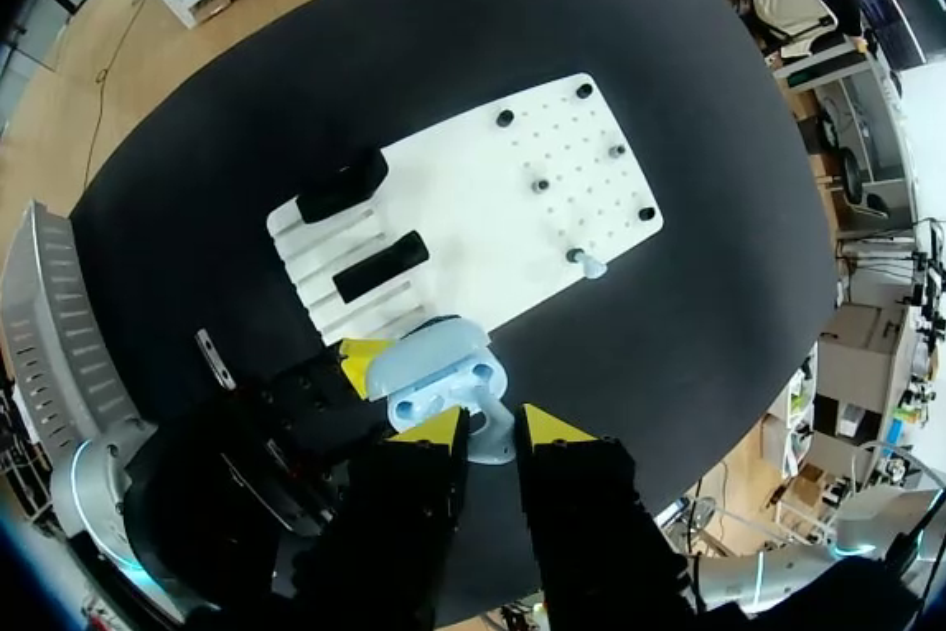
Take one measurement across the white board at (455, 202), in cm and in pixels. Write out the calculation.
Actual span ~ 15.8 cm
Endpoints: (417, 133), (518, 315)
Span in pixels = sqrt((518 - 417)**2 + (315 - 133)**2) = 208 px
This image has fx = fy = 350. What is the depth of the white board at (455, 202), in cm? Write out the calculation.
Depth = focal length * actual span / span in pixels = 350 * 15.8 / 208 = 26.6 cm
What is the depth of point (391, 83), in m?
0.235
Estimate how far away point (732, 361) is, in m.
0.342
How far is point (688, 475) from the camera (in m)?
0.340
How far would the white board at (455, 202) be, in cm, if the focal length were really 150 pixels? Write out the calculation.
Depth = focal length * actual span / span in pixels = 150 * 15.8 / 208 = 11.4 cm
